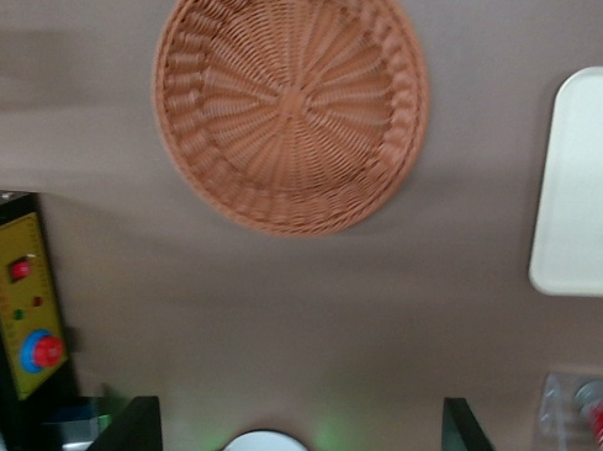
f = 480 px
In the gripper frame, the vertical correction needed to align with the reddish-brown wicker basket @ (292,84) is 17.4 centimetres up.
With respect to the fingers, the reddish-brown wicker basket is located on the left.
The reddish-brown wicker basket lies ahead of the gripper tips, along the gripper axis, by 40.3 centimetres.
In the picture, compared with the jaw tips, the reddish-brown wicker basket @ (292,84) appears higher.
